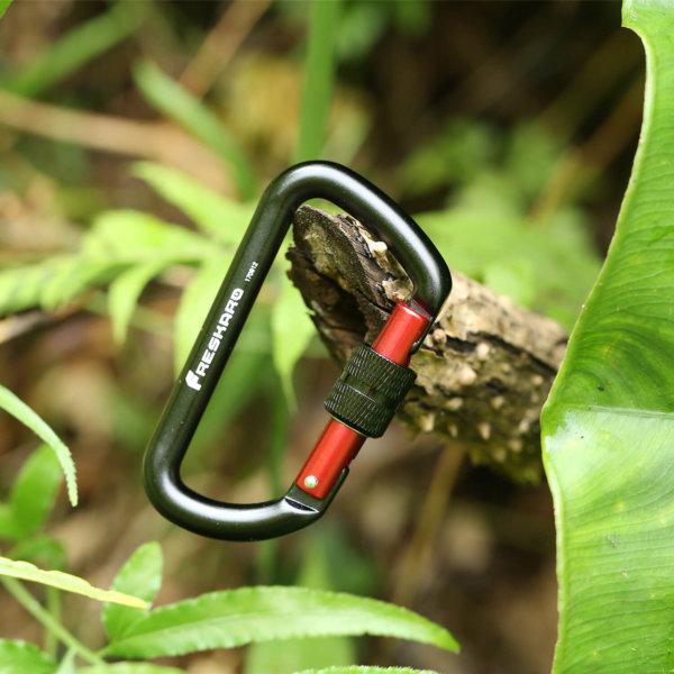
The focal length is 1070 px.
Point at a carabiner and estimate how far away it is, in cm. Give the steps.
Position in the image: (348, 394)
Edge pixels: (210, 536), (382, 196)
Size in pixels = sqrt((382 - 210)^2 + (536 - 196)^2) = 381 px
True size ≈ 7.9 cm
Distance from the camera = focal length * true size / size in pixels = 1070 * 7.9 / 381 = 22.2 cm
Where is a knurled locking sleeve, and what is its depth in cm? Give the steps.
Position in the image: (369, 391)
Edge pixels: (348, 426), (388, 358)
Size in pixels = sqrt((388 - 348)^2 + (426 - 358)^2) = 79 px
True size ≈ 1.6 cm
Distance from the camera = focal length * true size / size in pixels = 1070 * 1.6 / 79 = 21.7 cm
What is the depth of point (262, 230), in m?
0.223
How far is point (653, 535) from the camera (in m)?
0.213
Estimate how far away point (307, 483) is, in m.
0.224
